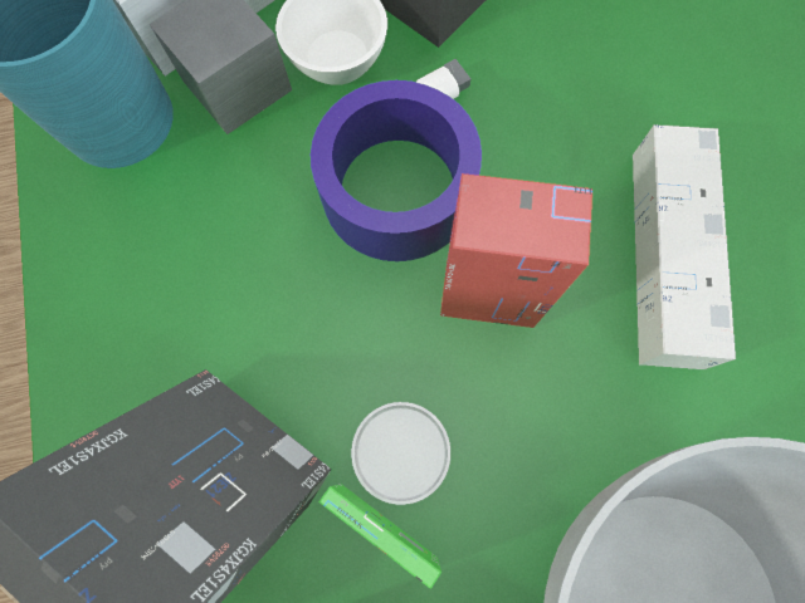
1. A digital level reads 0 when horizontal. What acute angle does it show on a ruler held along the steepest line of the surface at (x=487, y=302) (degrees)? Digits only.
90
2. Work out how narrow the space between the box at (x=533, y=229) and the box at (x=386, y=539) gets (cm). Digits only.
12
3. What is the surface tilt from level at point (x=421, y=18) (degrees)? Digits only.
90
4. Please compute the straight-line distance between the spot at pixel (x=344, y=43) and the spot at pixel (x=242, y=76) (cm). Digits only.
9
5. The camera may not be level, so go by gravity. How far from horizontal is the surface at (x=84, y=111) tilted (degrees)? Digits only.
89
